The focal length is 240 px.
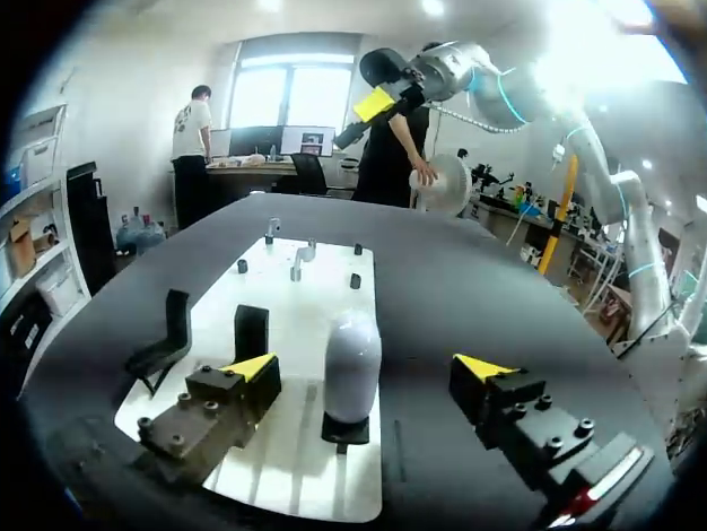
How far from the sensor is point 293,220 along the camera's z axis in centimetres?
42.7

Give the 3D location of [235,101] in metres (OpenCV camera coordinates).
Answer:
(-1.549, -2.125, 2.249)

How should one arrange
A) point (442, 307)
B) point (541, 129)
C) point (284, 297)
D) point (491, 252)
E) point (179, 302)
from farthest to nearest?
point (541, 129)
point (491, 252)
point (442, 307)
point (284, 297)
point (179, 302)

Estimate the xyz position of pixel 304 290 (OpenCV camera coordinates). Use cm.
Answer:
(-4.6, 2.3, 21.7)

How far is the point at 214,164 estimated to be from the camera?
6.687 feet

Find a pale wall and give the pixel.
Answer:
[116,63]

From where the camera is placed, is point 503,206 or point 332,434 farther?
point 503,206

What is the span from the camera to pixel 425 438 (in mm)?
104

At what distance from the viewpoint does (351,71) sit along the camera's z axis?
2.09 m

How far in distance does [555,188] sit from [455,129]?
1.60m

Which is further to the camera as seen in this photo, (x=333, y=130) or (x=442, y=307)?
(x=333, y=130)

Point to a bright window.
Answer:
(293, 96)

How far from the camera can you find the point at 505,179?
7.587 ft

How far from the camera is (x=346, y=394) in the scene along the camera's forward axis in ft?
0.28

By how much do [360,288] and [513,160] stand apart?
9.987ft

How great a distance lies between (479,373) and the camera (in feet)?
0.26

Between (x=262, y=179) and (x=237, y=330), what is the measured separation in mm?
2819

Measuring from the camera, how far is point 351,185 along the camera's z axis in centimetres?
220.6

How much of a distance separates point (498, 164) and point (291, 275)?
296.8 centimetres
